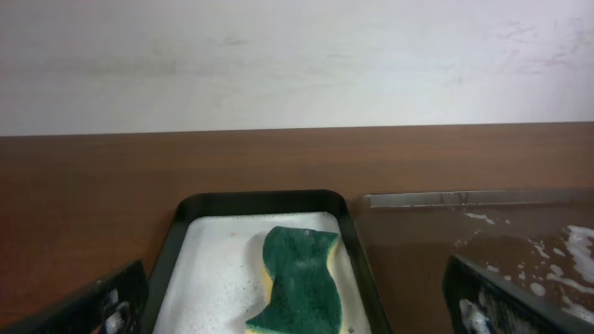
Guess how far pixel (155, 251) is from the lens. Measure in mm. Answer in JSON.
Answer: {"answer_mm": 330}
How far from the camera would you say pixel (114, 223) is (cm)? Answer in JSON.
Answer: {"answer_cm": 36.8}
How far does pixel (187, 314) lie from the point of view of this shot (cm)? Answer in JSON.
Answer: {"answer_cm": 25.5}
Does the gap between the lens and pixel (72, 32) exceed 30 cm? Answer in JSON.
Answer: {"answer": true}
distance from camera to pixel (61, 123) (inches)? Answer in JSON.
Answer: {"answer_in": 23.0}
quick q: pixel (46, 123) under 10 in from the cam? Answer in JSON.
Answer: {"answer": false}
